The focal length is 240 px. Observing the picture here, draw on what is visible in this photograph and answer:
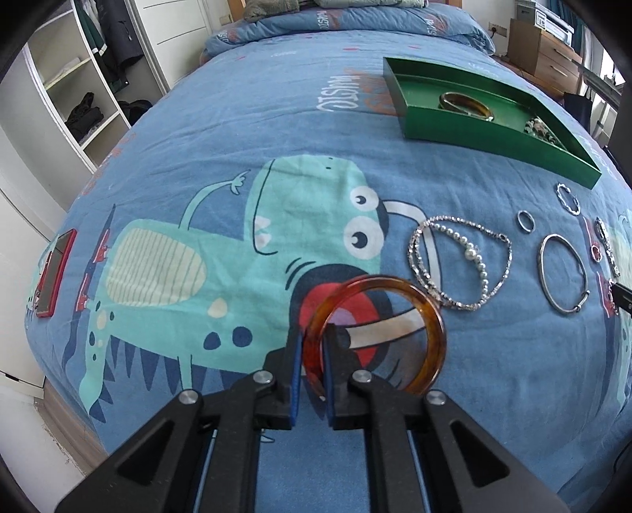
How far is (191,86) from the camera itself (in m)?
0.483

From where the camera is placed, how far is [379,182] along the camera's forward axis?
176mm

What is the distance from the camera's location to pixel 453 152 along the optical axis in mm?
180

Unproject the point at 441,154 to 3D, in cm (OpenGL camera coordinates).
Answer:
(11.6, 10.1, -18.1)

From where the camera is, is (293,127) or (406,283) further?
(293,127)

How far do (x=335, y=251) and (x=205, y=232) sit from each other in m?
0.106

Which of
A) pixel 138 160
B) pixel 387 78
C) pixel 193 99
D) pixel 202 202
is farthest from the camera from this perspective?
pixel 193 99

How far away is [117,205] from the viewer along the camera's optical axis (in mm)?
244

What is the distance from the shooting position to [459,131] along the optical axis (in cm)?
16.9

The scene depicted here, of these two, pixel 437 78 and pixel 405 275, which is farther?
pixel 437 78

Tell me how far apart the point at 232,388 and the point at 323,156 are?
0.621 ft

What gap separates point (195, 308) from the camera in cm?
15.4

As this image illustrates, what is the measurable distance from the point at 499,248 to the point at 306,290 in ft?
0.467

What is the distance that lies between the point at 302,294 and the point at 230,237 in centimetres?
7.3

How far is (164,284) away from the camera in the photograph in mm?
168

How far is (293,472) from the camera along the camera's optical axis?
0.100 m

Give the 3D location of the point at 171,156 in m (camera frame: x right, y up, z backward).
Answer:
(-0.188, 0.145, -0.258)
